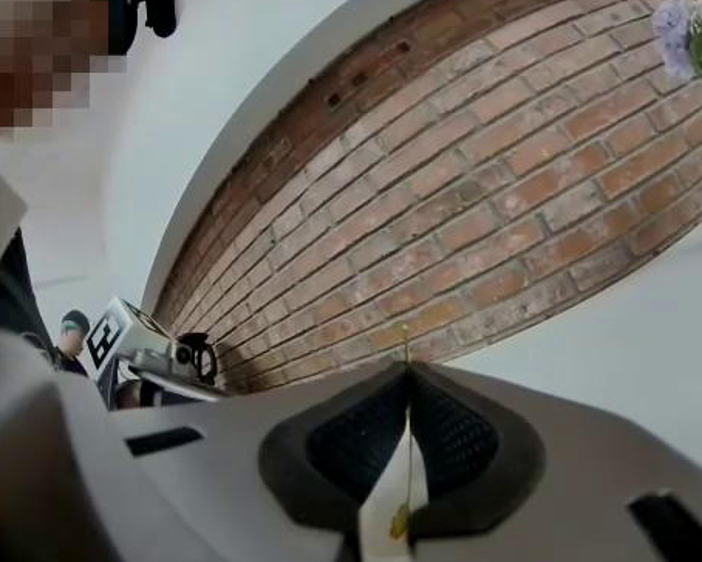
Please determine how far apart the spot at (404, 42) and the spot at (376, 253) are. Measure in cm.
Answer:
Approximately 47.2 centimetres.
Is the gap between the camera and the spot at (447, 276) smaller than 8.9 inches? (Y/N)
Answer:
N.
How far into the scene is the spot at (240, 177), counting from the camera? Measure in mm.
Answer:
Approximately 672 millimetres.
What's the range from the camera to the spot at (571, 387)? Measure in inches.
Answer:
Approximately 7.3 inches.
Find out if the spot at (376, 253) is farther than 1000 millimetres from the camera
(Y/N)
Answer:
N.
